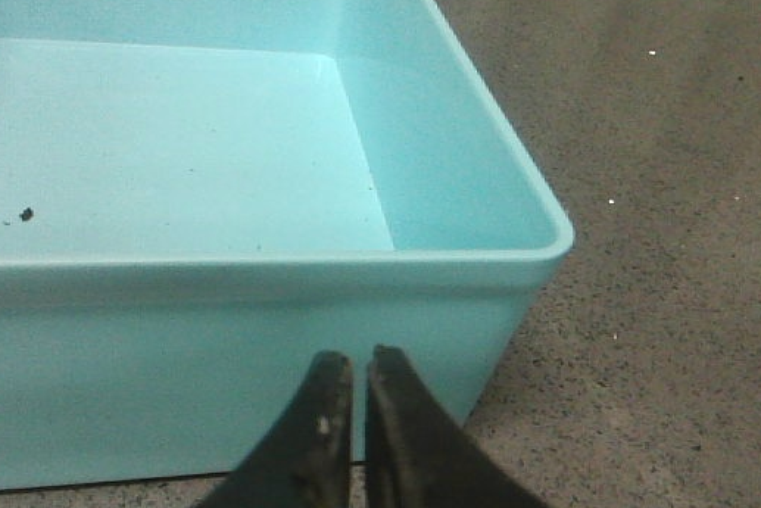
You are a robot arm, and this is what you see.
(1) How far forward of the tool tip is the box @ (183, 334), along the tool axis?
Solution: Ignoring sideways offset, the box @ (183, 334) is ahead of the fingertips along the tool axis by 64 mm.
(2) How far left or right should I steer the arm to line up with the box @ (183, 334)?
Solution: To be in line with the box @ (183, 334), the fingertips should slide 42 mm to the left.
